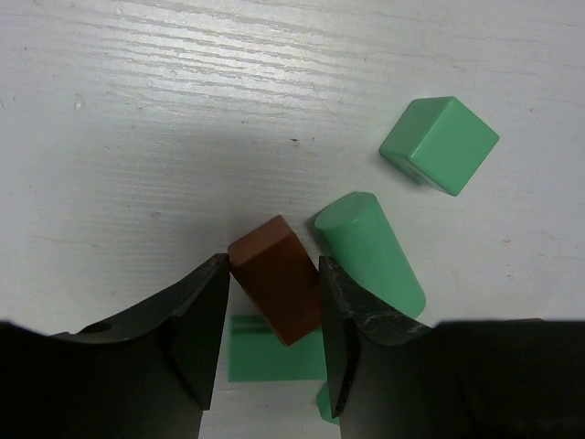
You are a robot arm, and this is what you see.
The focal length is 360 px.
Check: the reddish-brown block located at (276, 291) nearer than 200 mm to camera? Yes
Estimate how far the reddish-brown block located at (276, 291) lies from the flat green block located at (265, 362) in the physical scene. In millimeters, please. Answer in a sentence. As the crow flies, the flat green block located at (265, 362) to the reddish-brown block located at (276, 291) is 48 mm.
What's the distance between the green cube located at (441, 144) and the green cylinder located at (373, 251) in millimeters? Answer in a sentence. distance from the green cube located at (441, 144) to the green cylinder located at (373, 251) is roughly 51 mm
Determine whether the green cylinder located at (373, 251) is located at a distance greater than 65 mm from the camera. Yes
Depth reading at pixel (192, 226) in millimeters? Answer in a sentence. The distance from the camera to pixel (192, 226) is 164 mm.
